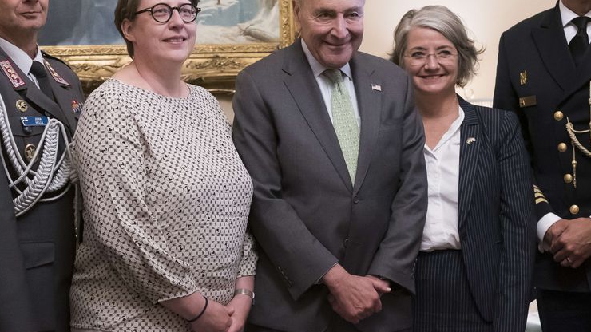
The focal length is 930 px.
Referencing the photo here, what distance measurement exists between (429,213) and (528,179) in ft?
1.02

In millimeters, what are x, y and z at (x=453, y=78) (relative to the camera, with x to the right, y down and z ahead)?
(450, -249, 2651)

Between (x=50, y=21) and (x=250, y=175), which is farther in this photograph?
(x=50, y=21)

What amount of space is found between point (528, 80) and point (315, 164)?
767mm

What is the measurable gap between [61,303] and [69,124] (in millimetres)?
472

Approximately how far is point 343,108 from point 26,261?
90cm

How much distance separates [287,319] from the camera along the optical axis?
2371mm

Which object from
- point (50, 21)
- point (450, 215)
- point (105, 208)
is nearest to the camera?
point (105, 208)

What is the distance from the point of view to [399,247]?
2.40 meters

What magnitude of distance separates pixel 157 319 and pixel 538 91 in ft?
4.25

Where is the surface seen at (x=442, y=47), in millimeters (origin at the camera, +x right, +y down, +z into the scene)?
(411, -332, 2608)

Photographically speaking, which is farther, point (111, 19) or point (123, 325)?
point (111, 19)

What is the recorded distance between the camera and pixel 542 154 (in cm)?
271

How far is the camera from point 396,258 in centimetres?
239

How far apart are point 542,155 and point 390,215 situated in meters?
0.54

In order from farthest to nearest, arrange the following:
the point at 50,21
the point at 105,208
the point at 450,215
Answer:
the point at 50,21, the point at 450,215, the point at 105,208

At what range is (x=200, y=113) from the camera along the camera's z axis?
2.37 m

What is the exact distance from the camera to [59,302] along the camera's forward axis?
7.63 ft

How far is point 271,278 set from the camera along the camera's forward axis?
2425 millimetres

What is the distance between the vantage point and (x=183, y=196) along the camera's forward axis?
2.16 m

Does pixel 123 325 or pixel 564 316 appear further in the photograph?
pixel 564 316

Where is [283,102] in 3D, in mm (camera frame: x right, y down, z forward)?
(-32, -167, 2455)

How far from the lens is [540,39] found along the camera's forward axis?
110 inches
